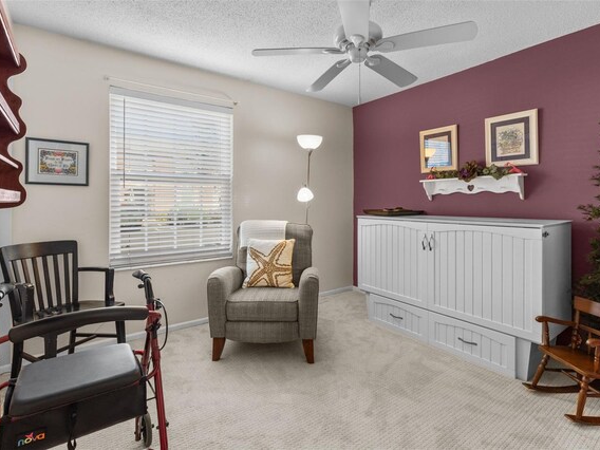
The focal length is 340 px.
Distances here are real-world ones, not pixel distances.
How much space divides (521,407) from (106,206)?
11.0ft

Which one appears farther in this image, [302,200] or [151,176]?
[302,200]

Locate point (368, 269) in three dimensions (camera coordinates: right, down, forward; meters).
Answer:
(0.71, 0.47, 3.52)

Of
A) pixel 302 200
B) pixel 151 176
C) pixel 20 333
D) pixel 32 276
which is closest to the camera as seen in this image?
pixel 20 333

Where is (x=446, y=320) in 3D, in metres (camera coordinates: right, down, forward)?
(1.21, 0.79, 2.82)

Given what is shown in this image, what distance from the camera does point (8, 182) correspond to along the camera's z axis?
4.98 feet

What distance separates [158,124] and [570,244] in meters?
3.57

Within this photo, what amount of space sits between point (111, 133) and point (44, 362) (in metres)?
2.17

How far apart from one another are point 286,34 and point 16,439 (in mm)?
2752

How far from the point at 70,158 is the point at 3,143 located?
53.3 inches

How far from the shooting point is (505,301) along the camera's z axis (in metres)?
2.44

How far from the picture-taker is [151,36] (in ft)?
8.81

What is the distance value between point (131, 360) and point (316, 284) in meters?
1.50

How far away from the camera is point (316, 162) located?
4261 mm

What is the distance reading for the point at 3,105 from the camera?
1234 millimetres

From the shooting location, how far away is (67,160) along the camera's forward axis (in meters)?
2.70

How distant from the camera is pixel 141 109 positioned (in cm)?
303

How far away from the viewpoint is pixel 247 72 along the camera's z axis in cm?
339

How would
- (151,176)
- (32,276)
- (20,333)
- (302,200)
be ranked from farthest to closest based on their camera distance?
1. (302,200)
2. (151,176)
3. (32,276)
4. (20,333)

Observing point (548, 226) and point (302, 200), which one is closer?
point (548, 226)

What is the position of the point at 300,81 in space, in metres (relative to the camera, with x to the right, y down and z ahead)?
(0.01, -1.54, 3.65)

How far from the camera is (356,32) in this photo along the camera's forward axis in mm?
1788
